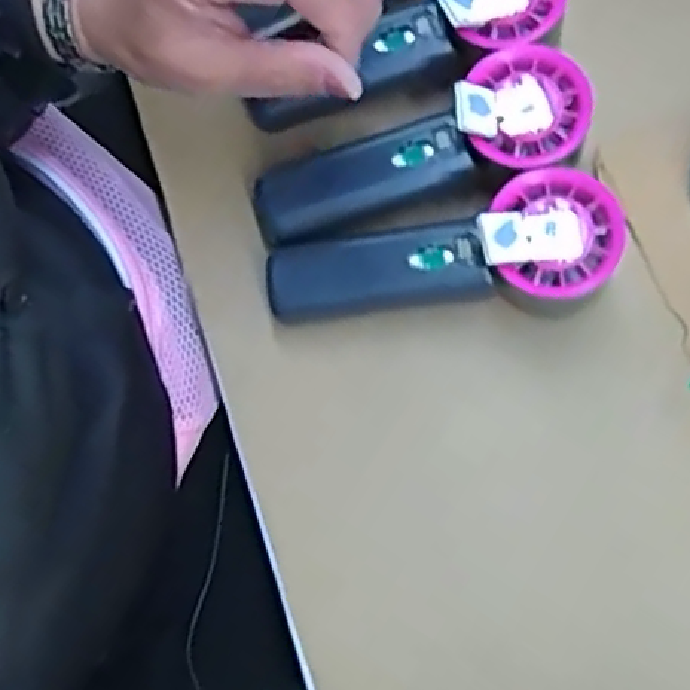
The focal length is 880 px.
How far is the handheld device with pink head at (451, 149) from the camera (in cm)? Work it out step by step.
Edges: (252, 195), (593, 88)
Physical size ≈ 16.4 cm
Size in pixels = √((593 − 252)² + (195 − 88)²) = 357 px
Depth = focal length × physical size / size in pixels = 880 × 16.4 / 357 = 40.4 cm
